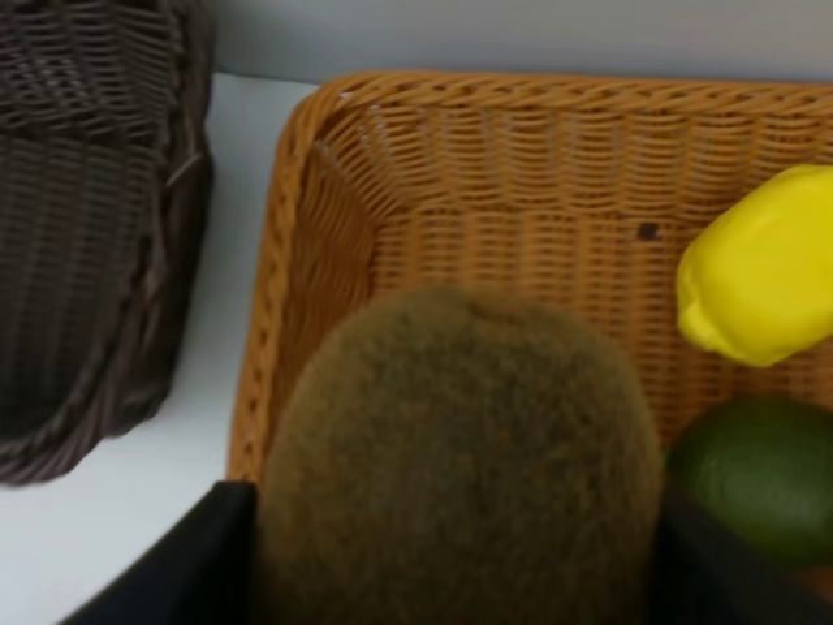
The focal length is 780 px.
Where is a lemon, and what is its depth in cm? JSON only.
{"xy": [756, 274], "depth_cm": 27.6}
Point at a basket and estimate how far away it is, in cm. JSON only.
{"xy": [106, 78], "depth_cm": 35.2}
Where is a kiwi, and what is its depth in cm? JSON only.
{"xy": [464, 472], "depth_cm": 8.9}
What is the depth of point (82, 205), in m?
0.376
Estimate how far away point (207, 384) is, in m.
0.357
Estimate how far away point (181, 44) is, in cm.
28.4
